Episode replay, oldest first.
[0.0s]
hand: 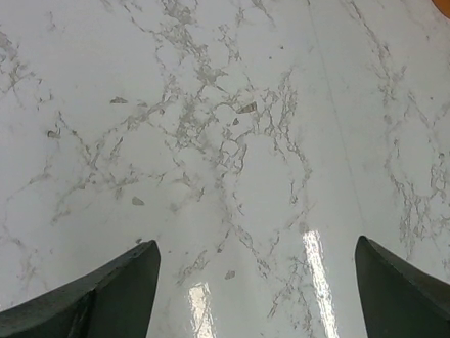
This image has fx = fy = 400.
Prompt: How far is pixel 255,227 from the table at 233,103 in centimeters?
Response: About 12.7cm.

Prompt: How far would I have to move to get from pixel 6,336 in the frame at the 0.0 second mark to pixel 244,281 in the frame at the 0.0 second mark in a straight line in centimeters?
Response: About 31.1cm.

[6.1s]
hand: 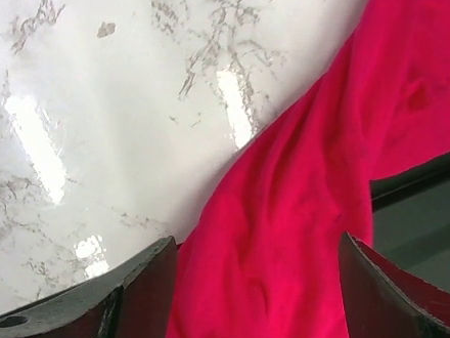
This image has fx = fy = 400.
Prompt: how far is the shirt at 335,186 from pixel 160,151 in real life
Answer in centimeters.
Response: About 11.6cm.

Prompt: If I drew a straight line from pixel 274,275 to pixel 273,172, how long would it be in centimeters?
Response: About 7.1cm.

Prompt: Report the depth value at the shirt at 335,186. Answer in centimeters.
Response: About 26.2cm.

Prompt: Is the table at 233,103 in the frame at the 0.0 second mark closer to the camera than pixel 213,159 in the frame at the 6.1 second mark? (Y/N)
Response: N.

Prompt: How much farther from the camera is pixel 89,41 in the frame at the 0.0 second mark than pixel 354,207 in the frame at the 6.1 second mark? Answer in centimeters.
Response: 11.3cm.

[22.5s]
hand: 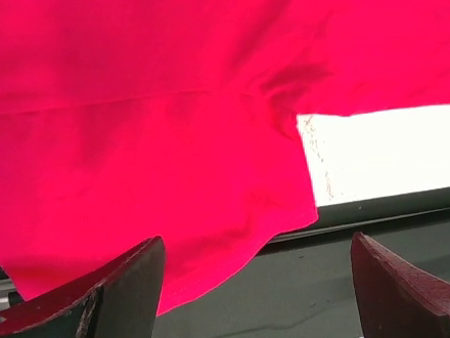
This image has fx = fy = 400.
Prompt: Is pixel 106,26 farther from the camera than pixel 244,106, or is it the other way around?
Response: Pixel 244,106.

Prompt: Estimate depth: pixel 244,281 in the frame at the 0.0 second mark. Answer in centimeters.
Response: About 36.2cm.

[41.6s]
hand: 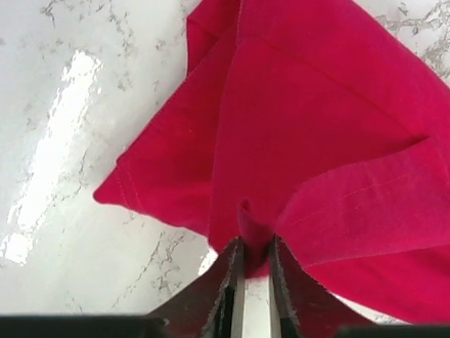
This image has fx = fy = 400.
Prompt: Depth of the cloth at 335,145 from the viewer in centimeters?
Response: About 27.6cm.

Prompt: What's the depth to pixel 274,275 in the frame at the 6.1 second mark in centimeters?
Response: About 27.0cm.

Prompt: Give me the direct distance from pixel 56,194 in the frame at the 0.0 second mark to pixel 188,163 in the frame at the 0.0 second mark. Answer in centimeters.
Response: About 11.3cm.

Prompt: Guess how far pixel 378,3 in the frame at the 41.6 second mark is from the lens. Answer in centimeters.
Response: About 27.9cm.

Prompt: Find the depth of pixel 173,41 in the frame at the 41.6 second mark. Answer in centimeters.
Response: About 25.8cm.

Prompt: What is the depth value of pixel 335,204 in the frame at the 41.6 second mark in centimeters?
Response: About 27.4cm.

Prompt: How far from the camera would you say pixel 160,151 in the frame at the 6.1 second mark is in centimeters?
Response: About 25.9cm.

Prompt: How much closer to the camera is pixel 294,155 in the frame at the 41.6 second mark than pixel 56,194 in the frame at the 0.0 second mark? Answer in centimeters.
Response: 5.6cm.

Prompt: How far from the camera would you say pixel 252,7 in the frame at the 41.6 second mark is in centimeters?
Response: About 24.9cm.

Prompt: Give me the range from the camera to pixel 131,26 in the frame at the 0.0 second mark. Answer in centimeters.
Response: About 39.2cm.

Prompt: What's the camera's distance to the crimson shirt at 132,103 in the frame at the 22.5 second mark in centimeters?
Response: About 22.2cm.

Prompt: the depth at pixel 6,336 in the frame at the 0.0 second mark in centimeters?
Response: About 6.5cm.

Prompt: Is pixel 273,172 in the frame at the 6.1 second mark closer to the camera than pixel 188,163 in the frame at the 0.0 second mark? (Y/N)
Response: Y.

